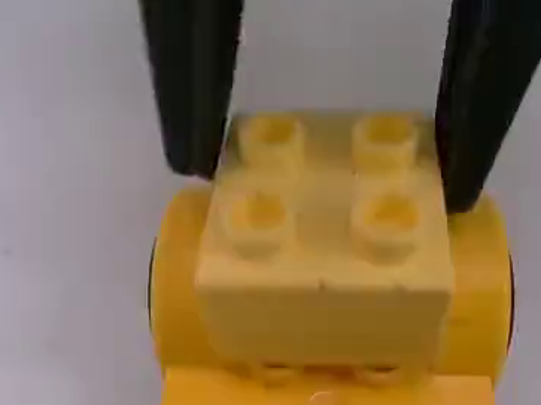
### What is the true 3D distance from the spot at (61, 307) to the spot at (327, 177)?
about 0.069 m

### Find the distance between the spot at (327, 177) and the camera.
about 0.081 m

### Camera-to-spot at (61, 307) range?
about 0.121 m

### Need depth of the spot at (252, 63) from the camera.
about 0.164 m

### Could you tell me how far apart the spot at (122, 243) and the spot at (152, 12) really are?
about 0.068 m

